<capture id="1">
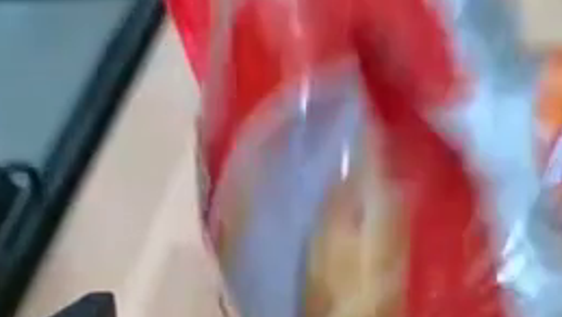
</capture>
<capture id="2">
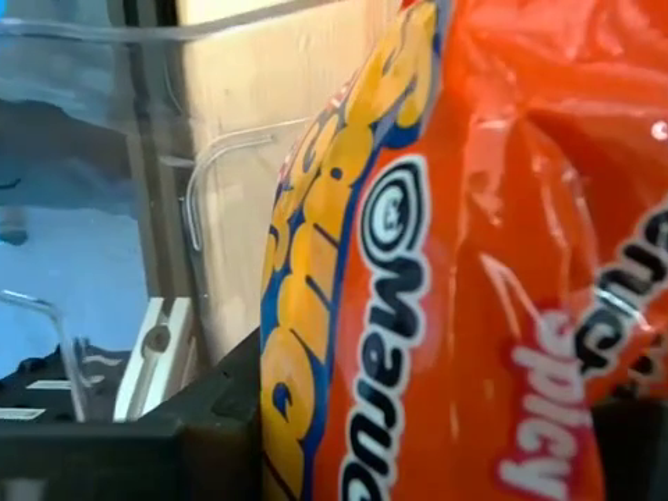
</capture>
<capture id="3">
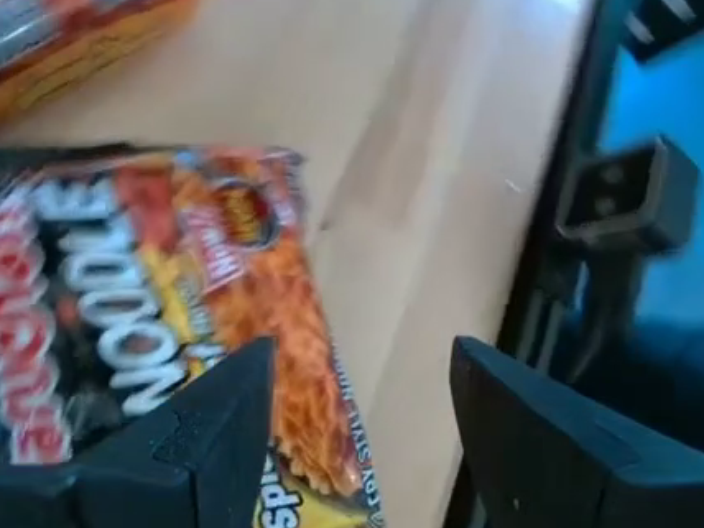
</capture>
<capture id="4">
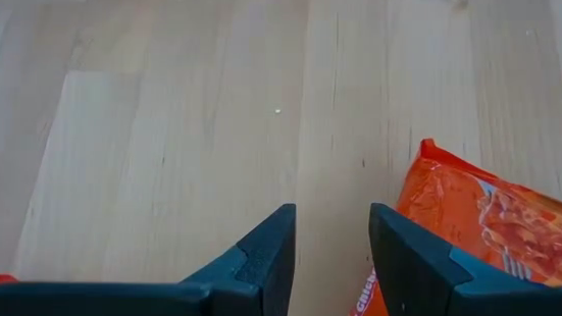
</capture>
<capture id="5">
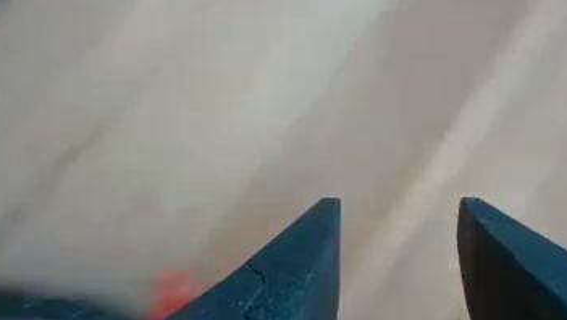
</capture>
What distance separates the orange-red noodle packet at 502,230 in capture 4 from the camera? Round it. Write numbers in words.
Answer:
Thirteen centimetres.
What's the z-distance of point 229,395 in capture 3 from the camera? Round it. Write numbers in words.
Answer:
Eight centimetres.
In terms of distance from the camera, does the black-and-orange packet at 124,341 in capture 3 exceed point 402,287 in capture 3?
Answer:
No.
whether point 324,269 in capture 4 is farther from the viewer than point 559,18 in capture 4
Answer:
No.
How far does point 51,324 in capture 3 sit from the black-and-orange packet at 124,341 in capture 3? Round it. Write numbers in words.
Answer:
Two centimetres.
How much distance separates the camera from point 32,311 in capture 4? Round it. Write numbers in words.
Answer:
Four centimetres.
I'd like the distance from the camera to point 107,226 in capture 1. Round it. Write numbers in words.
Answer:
Thirty-one centimetres.
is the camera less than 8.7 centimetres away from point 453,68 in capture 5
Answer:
No.
